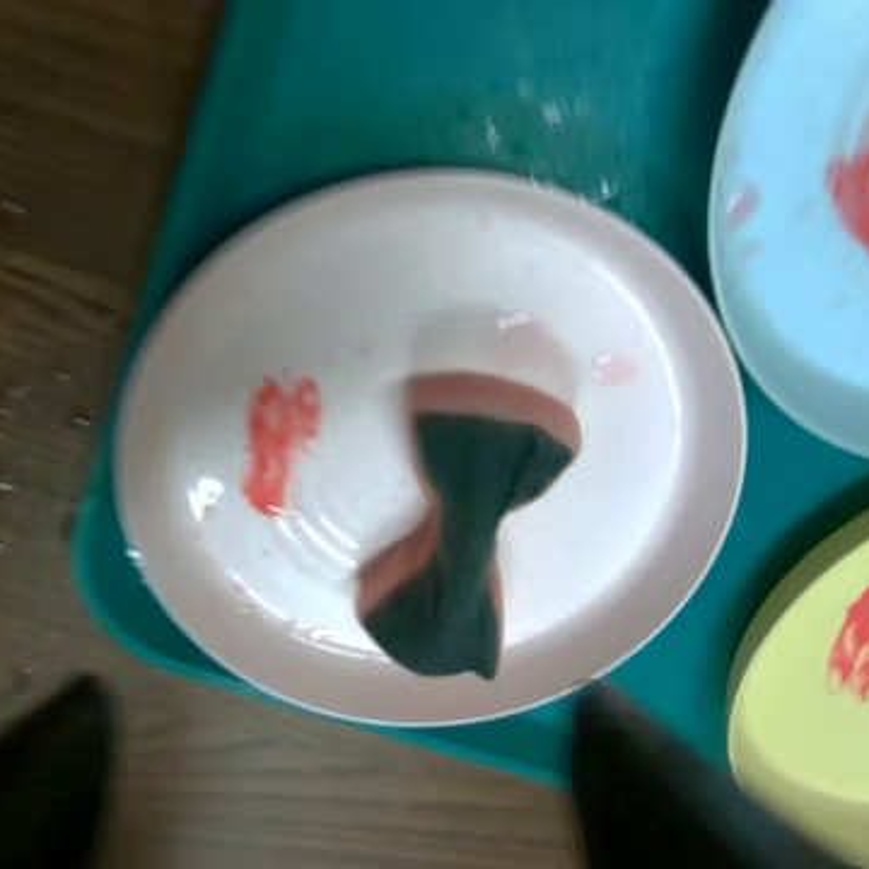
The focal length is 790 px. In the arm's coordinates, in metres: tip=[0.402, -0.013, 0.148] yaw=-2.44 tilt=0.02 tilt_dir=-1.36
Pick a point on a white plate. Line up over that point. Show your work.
White plate: pixel (401, 278)
Where the gripper would land: (337, 335)
Offset right in the image: about 0.019 m
Offset up in the image: about 0.018 m
Image right, in the arm's axes = (cos(yaw), sin(yaw)) = (cos(-2.44), sin(-2.44)) = (-0.764, -0.645)
Image up, in the arm's axes = (-sin(yaw), cos(yaw)) = (0.645, -0.764)
Move = offset right * image right + offset up * image up = 0.019 * (-0.764, -0.645) + 0.018 * (0.645, -0.764) = (-0.003, -0.026) m
New position = tip + move = (0.402, -0.013) + (-0.003, -0.026) = (0.399, -0.039) m
Distance to move = sqrt((-0.003)^2 + (-0.026)^2) = 0.026 m
Lined up before the move (within 0.02 m)? 0.026 >= 0.02, so no
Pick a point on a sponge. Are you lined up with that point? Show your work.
Sponge: pixel (498, 435)
Where the gripper would land: (337, 335)
Offset right in the image: about 0.045 m
Offset up in the image: about -0.021 m
Image right, in the arm's axes = (cos(yaw), sin(yaw)) = (cos(-2.44), sin(-2.44)) = (-0.764, -0.645)
Image up, in the arm's axes = (-sin(yaw), cos(yaw)) = (0.645, -0.764)
Move = offset right * image right + offset up * image up = 0.045 * (-0.764, -0.645) + (-0.021) * (0.645, -0.764) = (-0.048, -0.013) m
New position = tip + move = (0.402, -0.013) + (-0.048, -0.013) = (0.354, -0.026) m
Distance to move = sqrt((-0.048)^2 + (-0.013)^2) = 0.050 m
Lined up (within 0.02 m)? 0.050 >= 0.02, so no
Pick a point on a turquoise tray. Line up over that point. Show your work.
Turquoise tray: pixel (563, 92)
Where the gripper would land: (337, 335)
Offset right in the image: about 0.060 m
Offset up in the image: about 0.067 m
Image right, in the arm's axes = (cos(yaw), sin(yaw)) = (cos(-2.44), sin(-2.44)) = (-0.764, -0.645)
Image up, in the arm's axes = (-sin(yaw), cos(yaw)) = (0.645, -0.764)
Move = offset right * image right + offset up * image up = 0.060 * (-0.764, -0.645) + 0.067 * (0.645, -0.764) = (-0.003, -0.090) m
New position = tip + move = (0.402, -0.013) + (-0.003, -0.090) = (0.399, -0.103) m
Distance to move = sqrt((-0.003)^2 + (-0.090)^2) = 0.090 m
Lined up before the move (within 0.02 m)? 0.090 >= 0.02, so no
